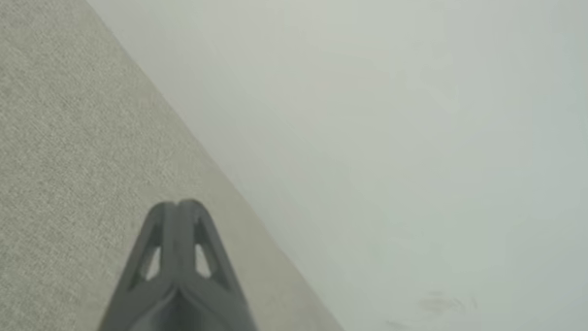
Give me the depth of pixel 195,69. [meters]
0.628 meters
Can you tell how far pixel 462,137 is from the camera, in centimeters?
71.5 centimeters
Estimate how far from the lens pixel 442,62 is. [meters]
0.654 meters
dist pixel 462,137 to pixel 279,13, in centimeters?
31.1 centimeters
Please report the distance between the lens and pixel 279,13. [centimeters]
60.1 centimeters
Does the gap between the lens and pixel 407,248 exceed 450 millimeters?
Yes
